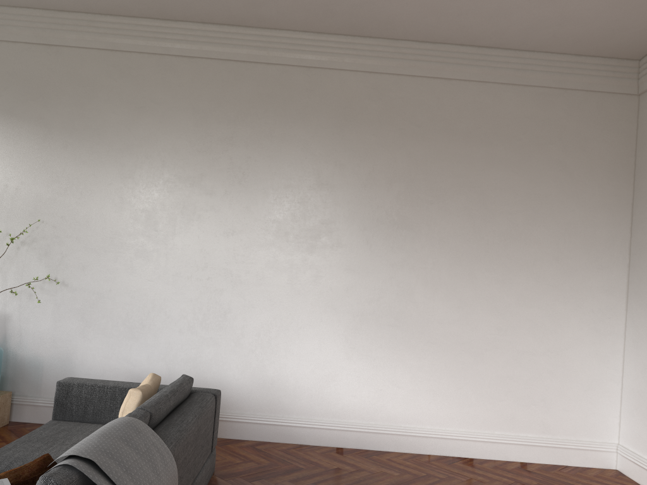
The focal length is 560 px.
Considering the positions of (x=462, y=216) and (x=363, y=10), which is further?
(x=462, y=216)

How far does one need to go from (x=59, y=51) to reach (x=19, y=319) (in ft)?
8.65

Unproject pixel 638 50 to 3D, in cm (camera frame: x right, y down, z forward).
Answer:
(299, -194, 532)

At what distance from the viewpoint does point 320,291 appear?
17.8 feet

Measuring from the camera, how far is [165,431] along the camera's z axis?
3.18 metres

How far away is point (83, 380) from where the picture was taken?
4.34 m

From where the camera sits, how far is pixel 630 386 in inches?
208

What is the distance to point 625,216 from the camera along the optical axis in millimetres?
5489

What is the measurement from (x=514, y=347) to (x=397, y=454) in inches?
60.2

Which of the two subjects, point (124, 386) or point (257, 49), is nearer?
point (124, 386)

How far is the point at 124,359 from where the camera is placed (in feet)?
17.6

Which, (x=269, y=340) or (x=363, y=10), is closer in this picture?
(x=363, y=10)

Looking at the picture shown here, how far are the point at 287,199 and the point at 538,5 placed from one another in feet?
9.00

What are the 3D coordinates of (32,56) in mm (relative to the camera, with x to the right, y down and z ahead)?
(-2851, -1943, 5490)

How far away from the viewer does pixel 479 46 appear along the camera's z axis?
18.1 ft

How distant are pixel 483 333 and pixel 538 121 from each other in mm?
2158

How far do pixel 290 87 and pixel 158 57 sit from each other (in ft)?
4.38

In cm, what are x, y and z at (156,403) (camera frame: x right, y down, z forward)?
(-100, 89, 334)

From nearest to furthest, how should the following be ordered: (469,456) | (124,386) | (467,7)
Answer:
(124,386), (467,7), (469,456)

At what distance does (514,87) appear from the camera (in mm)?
5528

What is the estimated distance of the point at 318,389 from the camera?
5.39 meters

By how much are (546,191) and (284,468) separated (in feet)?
11.7

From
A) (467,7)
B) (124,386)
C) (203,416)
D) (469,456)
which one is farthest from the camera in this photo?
(469,456)
